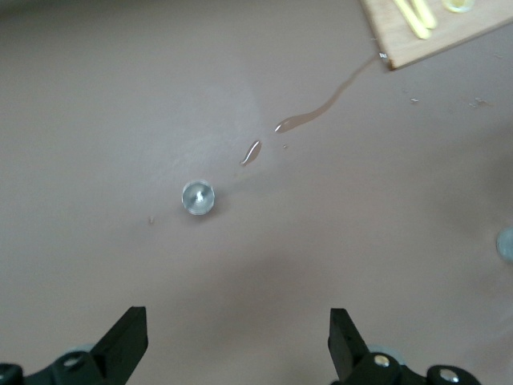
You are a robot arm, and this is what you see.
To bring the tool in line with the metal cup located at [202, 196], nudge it left.
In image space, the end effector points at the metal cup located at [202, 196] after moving up.
